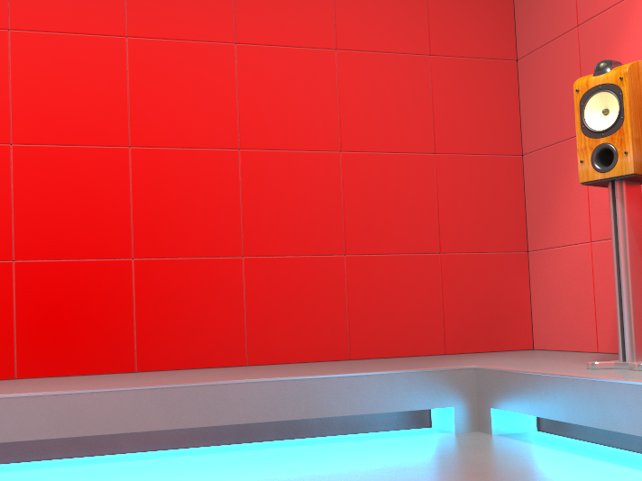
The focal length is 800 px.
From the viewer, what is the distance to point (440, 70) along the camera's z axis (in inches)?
161

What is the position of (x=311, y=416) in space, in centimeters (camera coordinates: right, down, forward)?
(-3, 63, 286)

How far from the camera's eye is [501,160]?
4.15 m

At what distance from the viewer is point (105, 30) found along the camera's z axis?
356 cm

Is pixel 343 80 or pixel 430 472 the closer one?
pixel 430 472

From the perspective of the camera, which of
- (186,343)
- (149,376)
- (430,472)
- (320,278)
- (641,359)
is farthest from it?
(320,278)

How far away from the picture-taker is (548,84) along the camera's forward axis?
3982mm

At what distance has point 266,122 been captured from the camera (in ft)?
12.3

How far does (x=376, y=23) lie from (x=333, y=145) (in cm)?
66

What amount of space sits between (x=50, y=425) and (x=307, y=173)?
175cm

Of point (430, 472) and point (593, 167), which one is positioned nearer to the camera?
point (430, 472)

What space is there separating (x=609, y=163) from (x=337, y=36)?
160 cm

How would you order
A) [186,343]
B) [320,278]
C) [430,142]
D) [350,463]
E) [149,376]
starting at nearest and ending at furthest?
[350,463] → [149,376] → [186,343] → [320,278] → [430,142]

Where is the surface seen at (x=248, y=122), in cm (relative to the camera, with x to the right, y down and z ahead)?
(-34, -55, 373)

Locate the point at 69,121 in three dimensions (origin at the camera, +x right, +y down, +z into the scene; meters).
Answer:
(-1.10, -0.52, 3.47)

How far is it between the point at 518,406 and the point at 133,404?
1331mm

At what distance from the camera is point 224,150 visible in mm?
3683

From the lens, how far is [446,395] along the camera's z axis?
3.04 meters

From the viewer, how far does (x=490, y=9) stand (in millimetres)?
4218

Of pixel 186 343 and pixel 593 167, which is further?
pixel 186 343

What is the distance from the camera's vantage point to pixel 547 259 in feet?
13.1

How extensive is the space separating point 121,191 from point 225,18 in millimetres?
957

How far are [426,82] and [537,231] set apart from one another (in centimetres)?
93
